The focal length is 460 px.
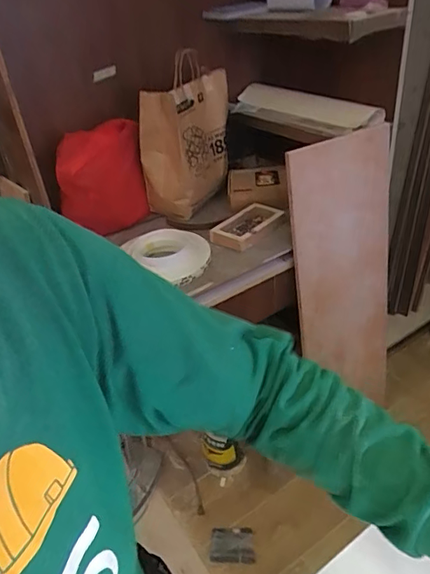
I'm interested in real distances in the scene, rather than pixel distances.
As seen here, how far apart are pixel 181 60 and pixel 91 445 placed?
128.7 centimetres

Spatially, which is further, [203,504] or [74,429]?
[203,504]

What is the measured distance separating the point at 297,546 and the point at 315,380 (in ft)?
4.079

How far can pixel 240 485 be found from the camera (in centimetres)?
159.0

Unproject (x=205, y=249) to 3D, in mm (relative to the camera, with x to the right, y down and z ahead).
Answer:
(-27, -109, 1338)

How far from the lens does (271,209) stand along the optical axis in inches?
56.59

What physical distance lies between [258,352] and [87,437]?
0.570 feet

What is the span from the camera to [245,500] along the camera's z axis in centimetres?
153.2

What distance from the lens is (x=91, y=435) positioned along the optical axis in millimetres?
279

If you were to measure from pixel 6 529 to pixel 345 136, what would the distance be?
128.8 cm

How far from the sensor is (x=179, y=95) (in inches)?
54.17

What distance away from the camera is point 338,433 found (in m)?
0.359

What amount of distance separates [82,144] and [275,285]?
2.363 ft

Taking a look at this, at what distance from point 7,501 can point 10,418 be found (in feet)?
0.128

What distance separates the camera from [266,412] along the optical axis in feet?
1.300

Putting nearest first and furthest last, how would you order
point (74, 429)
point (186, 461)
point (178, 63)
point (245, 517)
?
point (74, 429) < point (178, 63) < point (245, 517) < point (186, 461)

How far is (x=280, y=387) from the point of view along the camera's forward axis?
1.278 ft

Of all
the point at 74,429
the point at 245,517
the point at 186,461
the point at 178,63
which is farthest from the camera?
the point at 186,461

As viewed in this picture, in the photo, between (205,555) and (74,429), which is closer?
(74,429)

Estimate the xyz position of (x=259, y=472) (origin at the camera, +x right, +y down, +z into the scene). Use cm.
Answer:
(15.7, 64.7, 159.1)

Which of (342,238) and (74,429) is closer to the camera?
(74,429)

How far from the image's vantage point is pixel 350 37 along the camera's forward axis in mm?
1195

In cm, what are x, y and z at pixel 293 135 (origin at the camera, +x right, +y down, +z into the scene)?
(24.8, -47.7, 143.9)
